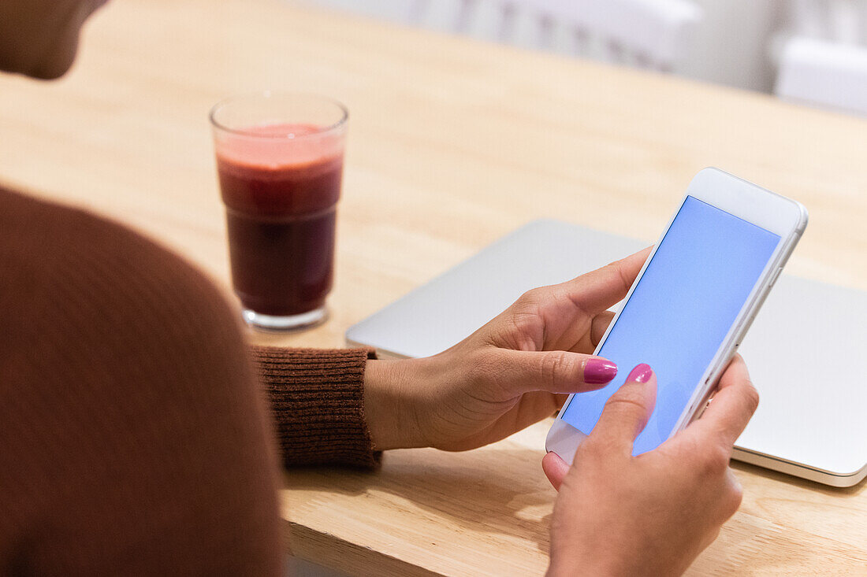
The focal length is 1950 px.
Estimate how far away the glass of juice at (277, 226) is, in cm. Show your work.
Edges: (277, 93), (277, 329)
Actual size ≈ 14.0 cm
Size in pixels = 329 - 93 = 236 px
Distance = focal length · actual size / size in pixels = 1950 · 14.0 / 236 = 115.7 cm
